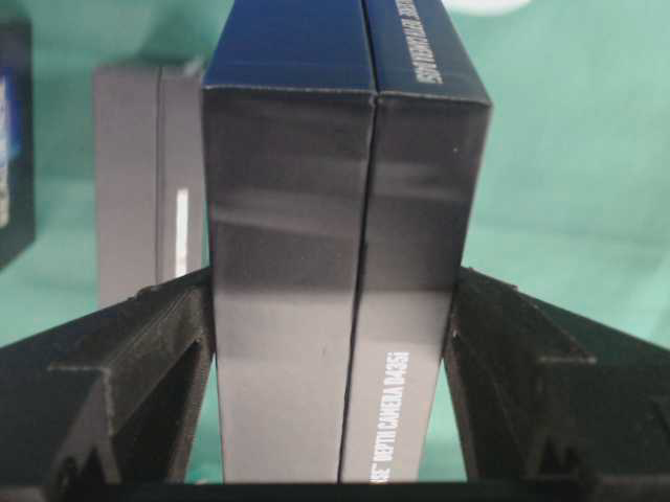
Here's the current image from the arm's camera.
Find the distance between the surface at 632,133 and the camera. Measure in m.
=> Approx. 0.437 m
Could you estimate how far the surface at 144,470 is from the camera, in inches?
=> Approx. 4.6 in
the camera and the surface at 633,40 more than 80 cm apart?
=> No
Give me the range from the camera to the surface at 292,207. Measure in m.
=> Approx. 0.119 m
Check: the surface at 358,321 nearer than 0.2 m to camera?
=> Yes
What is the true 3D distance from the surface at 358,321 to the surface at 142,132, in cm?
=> Approx. 23.2 cm
